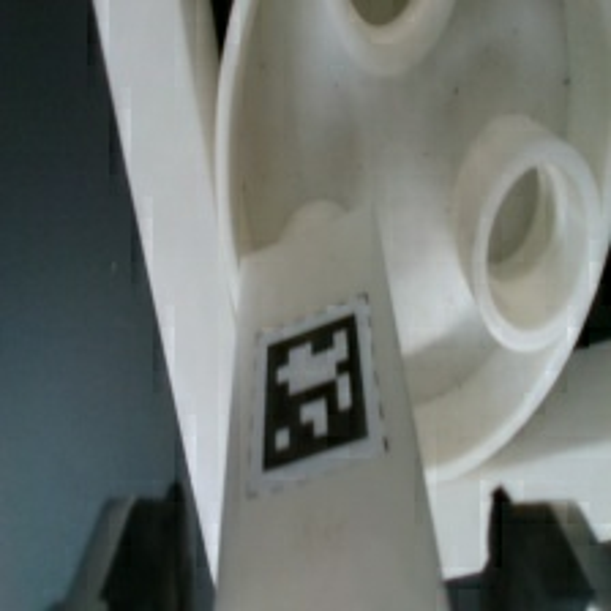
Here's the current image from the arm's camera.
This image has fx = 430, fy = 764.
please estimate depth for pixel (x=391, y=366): Approx. 8.5 centimeters
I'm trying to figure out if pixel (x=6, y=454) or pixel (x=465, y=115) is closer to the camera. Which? Pixel (x=465, y=115)
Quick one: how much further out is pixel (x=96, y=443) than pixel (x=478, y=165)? Approx. 4.1 centimeters
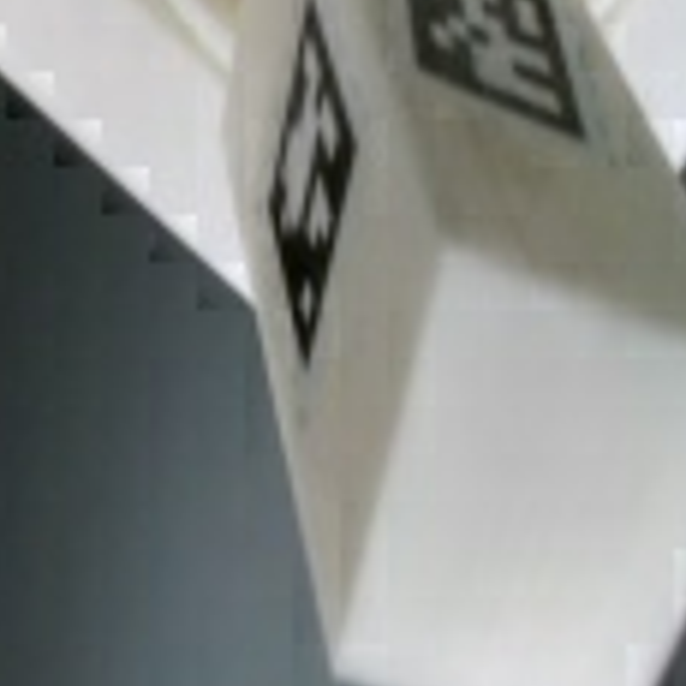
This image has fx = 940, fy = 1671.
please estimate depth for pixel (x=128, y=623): Approx. 25.4 centimeters
